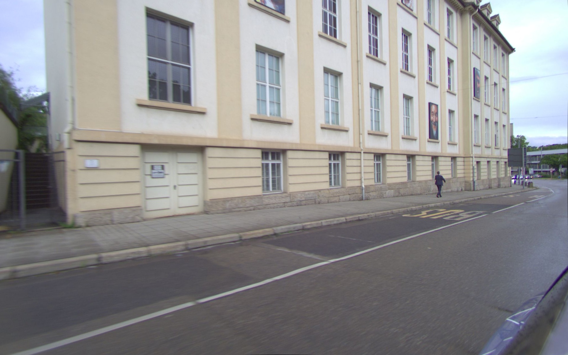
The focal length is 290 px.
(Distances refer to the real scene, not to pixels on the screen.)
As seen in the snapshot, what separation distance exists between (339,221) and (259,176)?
4042 mm

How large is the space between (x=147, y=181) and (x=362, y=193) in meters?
12.1

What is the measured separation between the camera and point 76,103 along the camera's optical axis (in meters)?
8.52

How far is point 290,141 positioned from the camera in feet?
45.9

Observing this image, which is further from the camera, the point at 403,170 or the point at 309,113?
the point at 403,170

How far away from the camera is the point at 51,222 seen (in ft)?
29.2

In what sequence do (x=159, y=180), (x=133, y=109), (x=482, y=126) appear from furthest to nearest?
(x=482, y=126)
(x=159, y=180)
(x=133, y=109)

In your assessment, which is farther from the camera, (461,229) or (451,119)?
(451,119)

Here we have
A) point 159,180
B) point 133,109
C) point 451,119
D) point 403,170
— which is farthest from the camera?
point 451,119

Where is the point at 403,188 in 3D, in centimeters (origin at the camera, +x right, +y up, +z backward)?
(873, -97, -2085)

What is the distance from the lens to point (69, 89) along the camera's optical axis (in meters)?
8.70

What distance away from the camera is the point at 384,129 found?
19855mm

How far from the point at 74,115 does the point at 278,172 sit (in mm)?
8291

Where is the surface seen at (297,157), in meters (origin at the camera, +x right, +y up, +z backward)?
(0.82, 0.77, -14.12)

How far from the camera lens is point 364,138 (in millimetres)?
17943

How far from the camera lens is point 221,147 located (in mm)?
11419

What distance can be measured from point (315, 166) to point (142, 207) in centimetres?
828

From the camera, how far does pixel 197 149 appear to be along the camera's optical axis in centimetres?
1119

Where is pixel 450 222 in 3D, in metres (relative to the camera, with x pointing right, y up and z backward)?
(5.60, -1.54, -9.67)

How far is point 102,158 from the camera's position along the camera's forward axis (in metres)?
8.75

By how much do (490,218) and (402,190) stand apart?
1033 centimetres

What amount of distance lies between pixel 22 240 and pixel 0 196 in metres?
6.32
